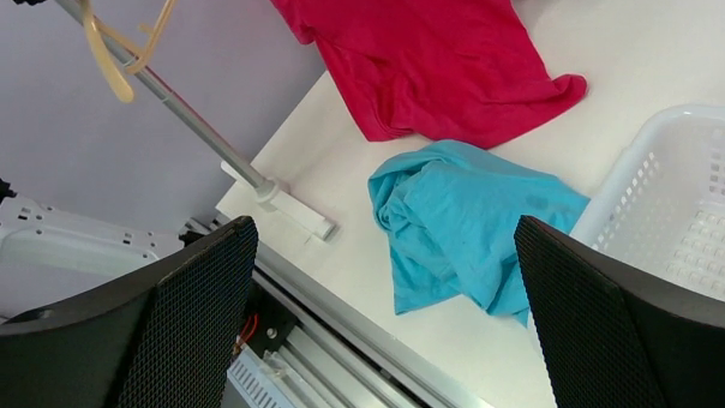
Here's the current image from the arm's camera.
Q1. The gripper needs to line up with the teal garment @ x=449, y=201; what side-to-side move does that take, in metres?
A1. I'd say 0.070 metres to the right.

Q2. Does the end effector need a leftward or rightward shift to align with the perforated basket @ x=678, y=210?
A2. right

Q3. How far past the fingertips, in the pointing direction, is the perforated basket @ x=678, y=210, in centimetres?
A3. Close to 17.6 centimetres.

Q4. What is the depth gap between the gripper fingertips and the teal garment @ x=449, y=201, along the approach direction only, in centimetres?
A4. Around 22.7 centimetres forward.

